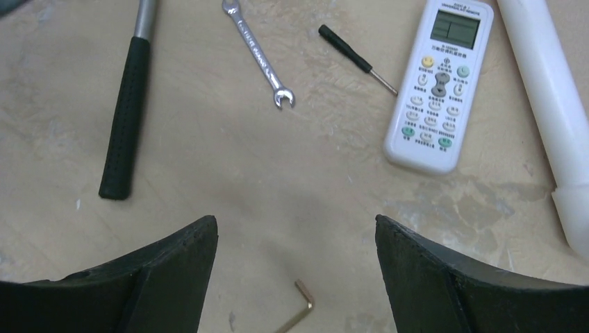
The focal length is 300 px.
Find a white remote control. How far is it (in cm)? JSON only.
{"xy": [424, 139], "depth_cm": 19.9}
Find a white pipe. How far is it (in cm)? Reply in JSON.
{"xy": [551, 88], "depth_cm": 19.9}
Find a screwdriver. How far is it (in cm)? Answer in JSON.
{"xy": [330, 36], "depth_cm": 23.4}
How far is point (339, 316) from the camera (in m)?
0.205
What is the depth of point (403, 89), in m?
0.208
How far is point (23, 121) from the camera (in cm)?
24.1
